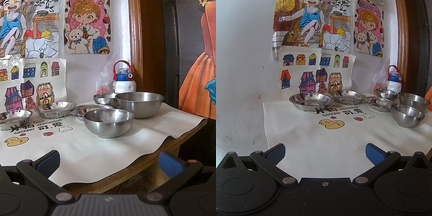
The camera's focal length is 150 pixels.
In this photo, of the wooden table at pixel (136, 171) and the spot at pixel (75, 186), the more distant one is the wooden table at pixel (136, 171).
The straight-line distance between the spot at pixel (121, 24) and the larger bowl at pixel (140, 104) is 22.7 inches.
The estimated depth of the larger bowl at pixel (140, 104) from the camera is 18.6 inches.
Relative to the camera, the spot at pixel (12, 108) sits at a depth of 21.9 inches.
